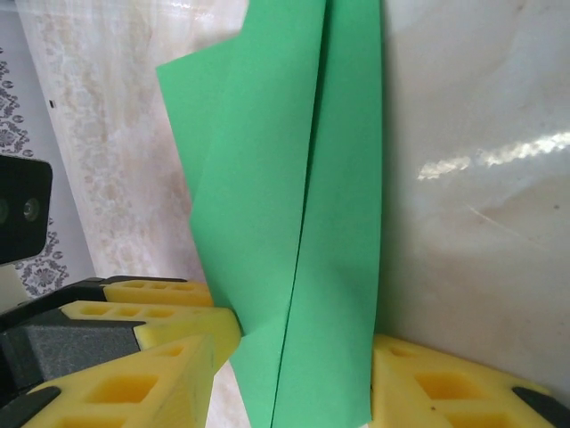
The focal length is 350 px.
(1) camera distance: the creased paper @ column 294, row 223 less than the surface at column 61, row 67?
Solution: Yes.
